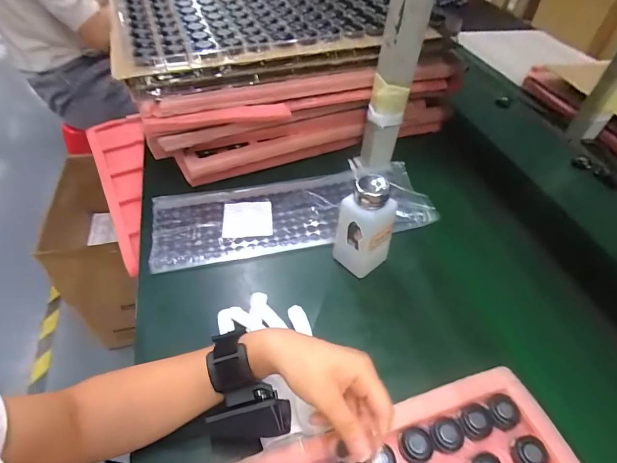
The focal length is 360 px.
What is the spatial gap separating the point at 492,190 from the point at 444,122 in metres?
0.164

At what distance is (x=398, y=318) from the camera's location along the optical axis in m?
0.422

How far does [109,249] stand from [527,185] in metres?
0.910

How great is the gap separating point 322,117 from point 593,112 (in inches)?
20.57

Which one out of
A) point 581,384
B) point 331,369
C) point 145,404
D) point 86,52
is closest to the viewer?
point 331,369

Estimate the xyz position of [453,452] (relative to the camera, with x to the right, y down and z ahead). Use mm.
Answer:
(131, 200, 318)

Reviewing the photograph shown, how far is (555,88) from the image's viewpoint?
0.825 m

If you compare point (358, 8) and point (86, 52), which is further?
point (86, 52)

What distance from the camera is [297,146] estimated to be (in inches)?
23.51

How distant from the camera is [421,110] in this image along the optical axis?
658 mm

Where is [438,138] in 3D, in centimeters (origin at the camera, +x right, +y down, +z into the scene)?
(26.2, -18.6, 72.9)

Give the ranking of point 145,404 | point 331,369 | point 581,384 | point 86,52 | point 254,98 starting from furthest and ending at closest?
point 86,52
point 581,384
point 254,98
point 145,404
point 331,369

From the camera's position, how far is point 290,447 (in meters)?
0.306

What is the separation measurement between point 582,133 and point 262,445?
797 mm

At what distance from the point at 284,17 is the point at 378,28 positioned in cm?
14.7

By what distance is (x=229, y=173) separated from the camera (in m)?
0.581

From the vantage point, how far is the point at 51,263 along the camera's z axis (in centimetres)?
84.7

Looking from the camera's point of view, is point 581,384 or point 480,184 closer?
point 581,384

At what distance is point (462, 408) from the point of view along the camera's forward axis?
339mm

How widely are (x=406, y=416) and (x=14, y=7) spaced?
1382mm

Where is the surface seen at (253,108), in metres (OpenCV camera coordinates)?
(-0.079, -0.174, 0.518)

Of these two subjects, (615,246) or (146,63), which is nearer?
(146,63)

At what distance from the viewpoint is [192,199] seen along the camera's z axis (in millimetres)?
555
